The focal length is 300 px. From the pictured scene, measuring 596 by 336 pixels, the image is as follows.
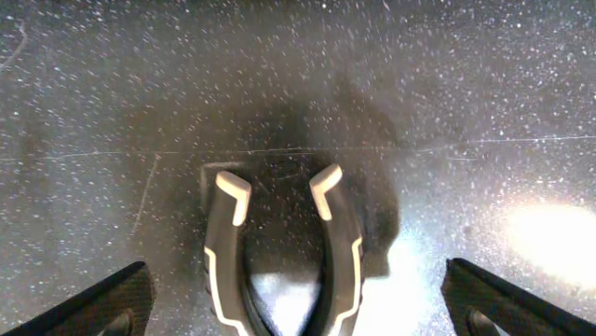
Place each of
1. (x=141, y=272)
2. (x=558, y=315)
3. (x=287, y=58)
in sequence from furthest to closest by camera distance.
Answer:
(x=287, y=58) → (x=141, y=272) → (x=558, y=315)

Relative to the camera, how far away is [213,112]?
0.115 m

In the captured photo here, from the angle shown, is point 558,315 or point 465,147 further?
point 465,147

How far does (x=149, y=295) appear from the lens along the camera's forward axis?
10.0 centimetres

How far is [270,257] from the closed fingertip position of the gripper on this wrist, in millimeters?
26

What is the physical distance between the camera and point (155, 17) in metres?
0.112

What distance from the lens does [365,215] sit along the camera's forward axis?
0.123 metres

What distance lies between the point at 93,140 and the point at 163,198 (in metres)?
0.034

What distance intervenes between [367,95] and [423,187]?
0.142ft

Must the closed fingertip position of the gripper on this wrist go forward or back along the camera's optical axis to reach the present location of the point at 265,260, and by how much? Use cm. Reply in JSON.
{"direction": "forward", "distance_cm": 2.4}

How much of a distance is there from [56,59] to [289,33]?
87 millimetres

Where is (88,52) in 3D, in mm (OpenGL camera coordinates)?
(-75, 43, -111)

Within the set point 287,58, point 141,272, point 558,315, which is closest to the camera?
point 558,315

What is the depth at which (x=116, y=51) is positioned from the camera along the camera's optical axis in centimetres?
11.1

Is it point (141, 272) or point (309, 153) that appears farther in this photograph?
point (309, 153)

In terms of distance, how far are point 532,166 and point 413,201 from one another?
5.3cm

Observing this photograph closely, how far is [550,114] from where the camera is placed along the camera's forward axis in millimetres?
125

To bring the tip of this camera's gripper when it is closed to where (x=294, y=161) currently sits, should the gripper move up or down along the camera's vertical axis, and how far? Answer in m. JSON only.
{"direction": "up", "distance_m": 0.039}

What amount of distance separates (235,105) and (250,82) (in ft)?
0.034

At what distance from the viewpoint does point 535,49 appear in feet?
0.401

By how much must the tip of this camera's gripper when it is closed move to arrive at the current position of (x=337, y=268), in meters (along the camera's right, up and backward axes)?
(0.016, 0.001, -0.010)

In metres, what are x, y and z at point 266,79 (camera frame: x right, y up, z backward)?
(-0.009, 0.034, -0.115)

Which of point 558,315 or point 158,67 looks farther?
point 158,67

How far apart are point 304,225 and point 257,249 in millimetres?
21

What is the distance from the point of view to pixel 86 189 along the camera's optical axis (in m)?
0.115

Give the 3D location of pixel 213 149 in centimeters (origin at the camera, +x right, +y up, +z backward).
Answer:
(-3.0, 0.7, -11.5)

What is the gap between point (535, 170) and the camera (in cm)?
12.5
